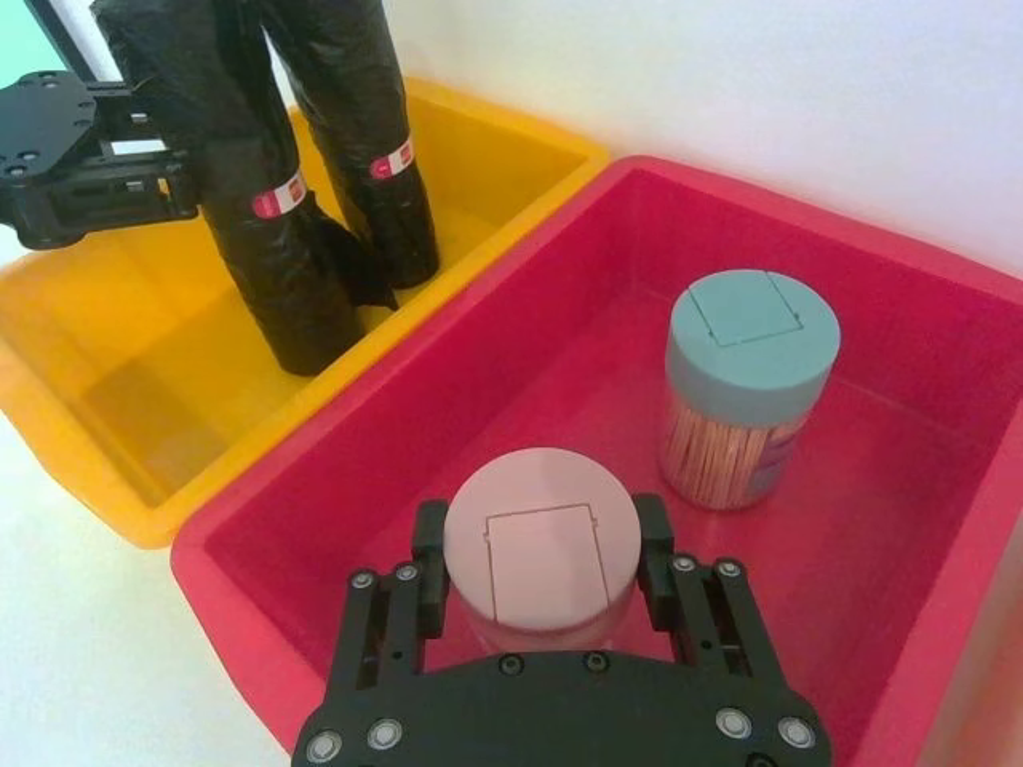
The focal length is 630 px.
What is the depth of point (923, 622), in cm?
14.4
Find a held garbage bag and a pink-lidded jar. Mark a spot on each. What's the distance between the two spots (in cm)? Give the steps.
Held garbage bag: at (262, 242), depth ≈ 23.7 cm
Pink-lidded jar: at (537, 529), depth ≈ 15.1 cm
Difference across the image ≈ 13.4 cm
Depth difference = 23.7 - 15.1 = 8.6 cm
Distance = sqrt(difference across the image^2 + depth difference^2) = sqrt(13.4^2 + 8.6^2) = 15.9 cm
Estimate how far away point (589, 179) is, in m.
0.269
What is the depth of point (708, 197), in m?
0.251
